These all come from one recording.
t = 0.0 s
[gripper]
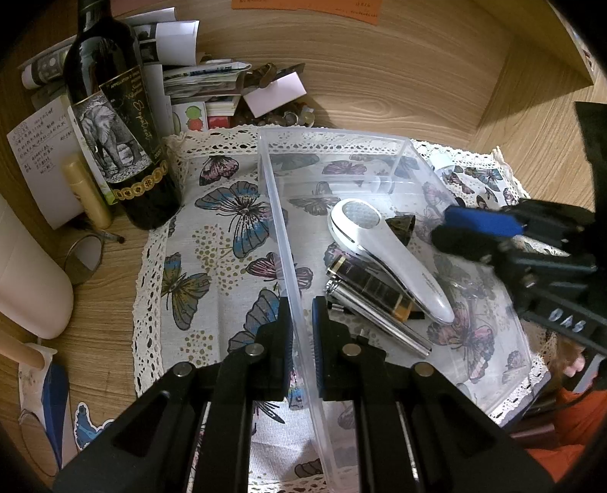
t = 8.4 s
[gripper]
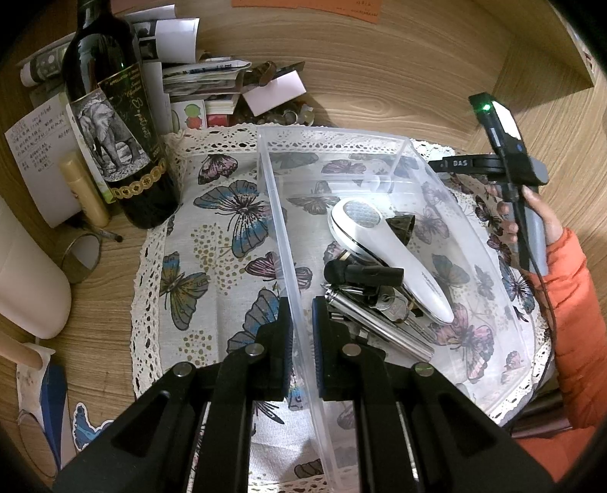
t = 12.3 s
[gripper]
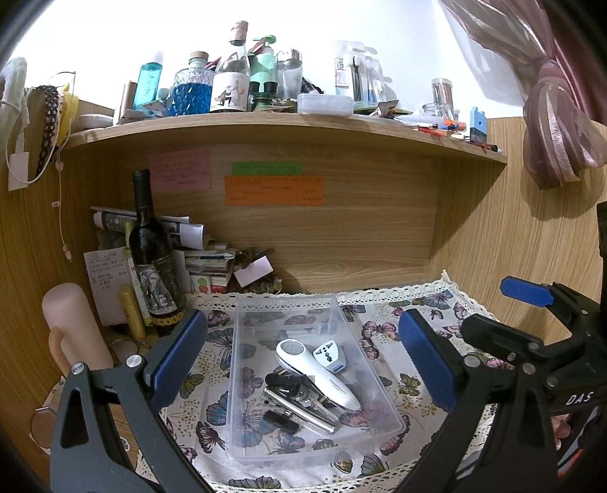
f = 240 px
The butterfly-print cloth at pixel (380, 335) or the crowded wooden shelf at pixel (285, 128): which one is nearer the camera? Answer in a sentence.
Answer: Looking at the butterfly-print cloth at pixel (380, 335) and the crowded wooden shelf at pixel (285, 128), the camera sits closer to the crowded wooden shelf.
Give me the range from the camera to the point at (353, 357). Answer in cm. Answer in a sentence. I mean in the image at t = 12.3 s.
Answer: The point at (353, 357) is at a depth of 28.8 centimetres.
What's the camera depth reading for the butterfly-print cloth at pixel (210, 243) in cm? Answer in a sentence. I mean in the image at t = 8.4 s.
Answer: From the lens, the butterfly-print cloth at pixel (210, 243) is about 20.3 centimetres away.
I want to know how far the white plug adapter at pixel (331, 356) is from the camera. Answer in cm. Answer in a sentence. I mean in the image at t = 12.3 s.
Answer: Measured from the camera, the white plug adapter at pixel (331, 356) is 29.3 centimetres away.
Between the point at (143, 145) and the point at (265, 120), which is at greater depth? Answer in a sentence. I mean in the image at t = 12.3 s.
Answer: Seen from the camera, of the point at (143, 145) and the point at (265, 120) the further one is the point at (143, 145).
